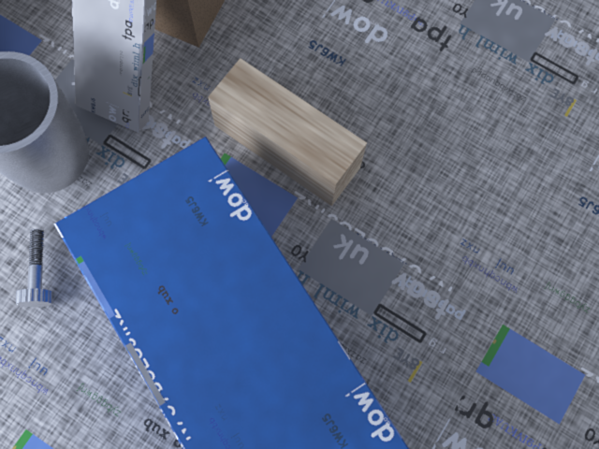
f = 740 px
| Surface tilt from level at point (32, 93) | 88° |
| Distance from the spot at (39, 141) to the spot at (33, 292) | 87 mm |
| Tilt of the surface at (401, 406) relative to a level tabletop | 0° |
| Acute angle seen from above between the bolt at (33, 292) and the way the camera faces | 6° |
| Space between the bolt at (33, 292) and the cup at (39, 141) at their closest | 24 mm |
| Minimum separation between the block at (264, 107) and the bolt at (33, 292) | 118 mm |
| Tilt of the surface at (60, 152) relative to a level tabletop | 89° |
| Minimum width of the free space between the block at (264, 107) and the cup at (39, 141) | 74 mm |
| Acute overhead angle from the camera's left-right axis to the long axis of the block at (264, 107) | 36° |
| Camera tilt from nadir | 16° |
